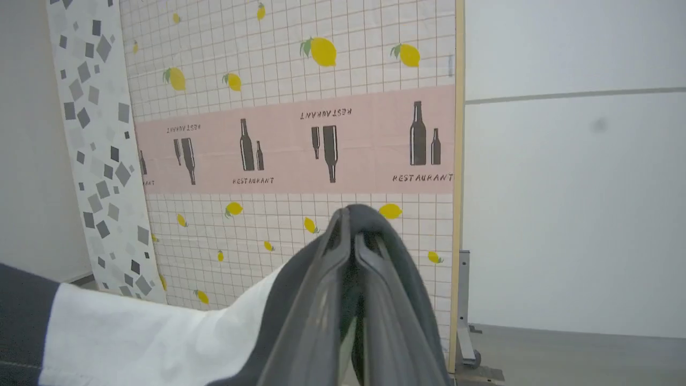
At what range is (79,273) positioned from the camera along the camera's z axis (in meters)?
1.639

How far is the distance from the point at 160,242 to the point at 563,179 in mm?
1585

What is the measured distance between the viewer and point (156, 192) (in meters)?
1.122

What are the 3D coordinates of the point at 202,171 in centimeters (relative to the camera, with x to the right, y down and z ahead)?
(-54.5, -8.0, 102.8)

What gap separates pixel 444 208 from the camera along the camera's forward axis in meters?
0.779

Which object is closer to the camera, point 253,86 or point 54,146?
point 253,86

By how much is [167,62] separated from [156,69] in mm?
63

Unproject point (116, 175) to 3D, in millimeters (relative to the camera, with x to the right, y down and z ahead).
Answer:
(-1029, -76, 1179)

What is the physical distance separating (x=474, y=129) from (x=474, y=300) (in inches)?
24.56

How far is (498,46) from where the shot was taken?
82.9 centimetres

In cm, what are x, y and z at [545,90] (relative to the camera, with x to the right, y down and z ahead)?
(64.3, -31.8, 81.1)

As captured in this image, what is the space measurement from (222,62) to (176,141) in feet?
1.217

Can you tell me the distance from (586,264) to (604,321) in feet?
0.725

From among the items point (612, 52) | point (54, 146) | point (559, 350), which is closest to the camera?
point (612, 52)

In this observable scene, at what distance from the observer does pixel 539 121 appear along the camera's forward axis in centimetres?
82.7

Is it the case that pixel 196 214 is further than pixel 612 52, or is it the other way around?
pixel 196 214

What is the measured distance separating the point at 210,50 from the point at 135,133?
0.516 m

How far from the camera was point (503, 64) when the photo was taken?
2.735 feet

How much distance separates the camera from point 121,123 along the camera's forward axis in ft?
3.660

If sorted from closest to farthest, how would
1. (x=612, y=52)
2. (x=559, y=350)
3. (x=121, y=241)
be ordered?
1. (x=612, y=52)
2. (x=559, y=350)
3. (x=121, y=241)

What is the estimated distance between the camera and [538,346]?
930 mm

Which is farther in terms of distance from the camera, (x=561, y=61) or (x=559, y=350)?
(x=559, y=350)

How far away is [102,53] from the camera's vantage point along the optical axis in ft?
3.571
